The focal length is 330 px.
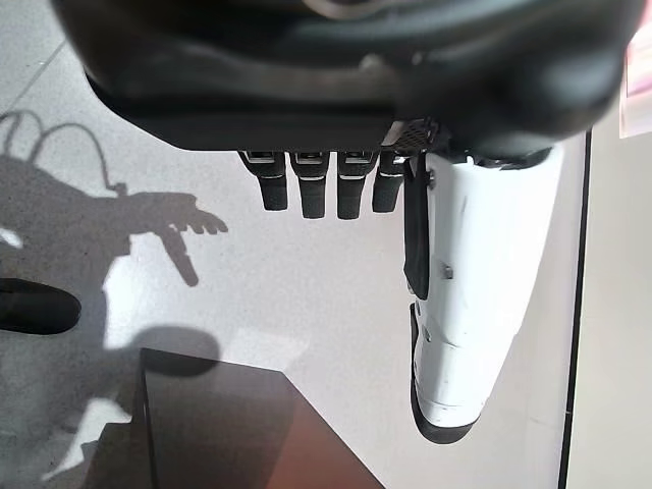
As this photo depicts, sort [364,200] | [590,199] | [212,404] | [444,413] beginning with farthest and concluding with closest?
[590,199] > [364,200] > [212,404] > [444,413]

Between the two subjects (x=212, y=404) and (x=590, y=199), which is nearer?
(x=212, y=404)

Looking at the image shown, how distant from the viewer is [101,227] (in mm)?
540

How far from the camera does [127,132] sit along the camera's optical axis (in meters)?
0.56

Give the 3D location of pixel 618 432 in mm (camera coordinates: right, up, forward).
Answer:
(1236, -811, 1405)

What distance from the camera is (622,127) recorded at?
171.1 centimetres

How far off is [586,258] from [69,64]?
2125mm

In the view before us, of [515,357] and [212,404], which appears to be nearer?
[212,404]

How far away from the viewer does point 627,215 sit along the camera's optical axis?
1597mm

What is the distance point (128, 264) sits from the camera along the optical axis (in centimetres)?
56.1

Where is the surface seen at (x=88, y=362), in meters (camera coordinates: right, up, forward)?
(-0.384, -0.190, 0.532)

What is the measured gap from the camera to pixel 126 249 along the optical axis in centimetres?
56.0

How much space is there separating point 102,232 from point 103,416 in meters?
0.30

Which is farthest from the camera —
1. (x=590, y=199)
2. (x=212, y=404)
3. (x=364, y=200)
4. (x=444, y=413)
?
(x=590, y=199)

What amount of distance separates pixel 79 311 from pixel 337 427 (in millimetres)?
597

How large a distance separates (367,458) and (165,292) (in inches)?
25.93

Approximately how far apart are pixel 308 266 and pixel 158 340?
1.055ft

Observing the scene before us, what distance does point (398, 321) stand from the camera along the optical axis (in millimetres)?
914

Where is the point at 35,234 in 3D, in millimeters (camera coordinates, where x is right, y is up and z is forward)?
(-436, 11, 495)

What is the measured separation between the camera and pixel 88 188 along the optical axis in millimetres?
530

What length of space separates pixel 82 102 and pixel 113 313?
339 millimetres

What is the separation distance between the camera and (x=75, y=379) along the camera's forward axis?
1.718ft

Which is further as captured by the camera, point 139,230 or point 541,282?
point 541,282
